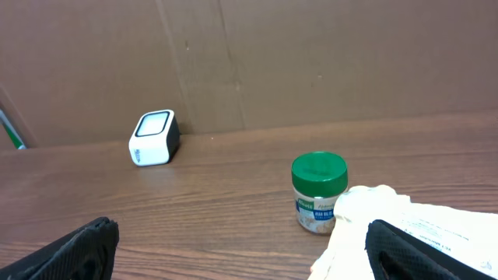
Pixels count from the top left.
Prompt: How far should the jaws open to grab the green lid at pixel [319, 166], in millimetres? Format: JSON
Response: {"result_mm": 61}

